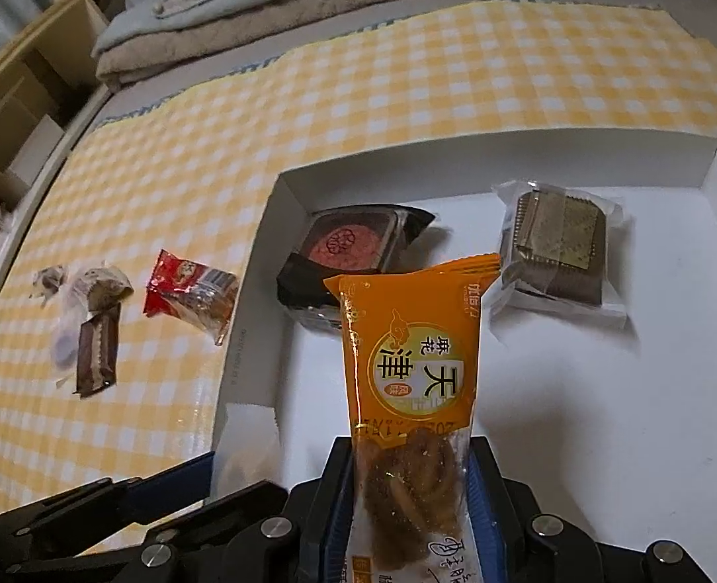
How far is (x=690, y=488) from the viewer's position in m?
0.138

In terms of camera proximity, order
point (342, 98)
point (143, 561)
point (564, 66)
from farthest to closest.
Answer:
point (342, 98) → point (564, 66) → point (143, 561)

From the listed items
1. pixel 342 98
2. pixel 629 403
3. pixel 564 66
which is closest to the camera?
pixel 629 403

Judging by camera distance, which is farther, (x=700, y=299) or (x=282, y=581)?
(x=700, y=299)

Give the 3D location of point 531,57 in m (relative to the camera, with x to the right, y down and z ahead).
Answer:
(0.160, -0.239, 0.332)

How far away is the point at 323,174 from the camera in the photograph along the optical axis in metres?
0.276

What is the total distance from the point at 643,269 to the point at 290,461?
239mm

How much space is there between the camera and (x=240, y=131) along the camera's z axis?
425mm

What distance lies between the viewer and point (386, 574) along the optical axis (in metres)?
0.087

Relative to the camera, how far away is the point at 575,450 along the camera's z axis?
0.172 m

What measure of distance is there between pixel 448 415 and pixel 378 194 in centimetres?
20.2

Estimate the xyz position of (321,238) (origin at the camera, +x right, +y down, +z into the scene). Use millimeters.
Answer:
(-23, -33, 256)

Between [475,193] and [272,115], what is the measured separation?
0.862ft

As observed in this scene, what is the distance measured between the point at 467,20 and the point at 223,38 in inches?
18.90

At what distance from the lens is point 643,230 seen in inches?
8.42

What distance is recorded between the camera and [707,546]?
0.118m

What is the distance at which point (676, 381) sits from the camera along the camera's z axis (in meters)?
0.167

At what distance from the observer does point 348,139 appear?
13.69 inches

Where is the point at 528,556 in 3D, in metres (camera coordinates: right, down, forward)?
(0.032, 0.051, 0.062)

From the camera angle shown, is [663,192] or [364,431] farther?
[663,192]

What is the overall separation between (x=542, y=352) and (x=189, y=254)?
0.994 feet

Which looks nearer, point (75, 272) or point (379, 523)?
point (379, 523)

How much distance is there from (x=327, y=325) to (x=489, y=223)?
12.1 cm
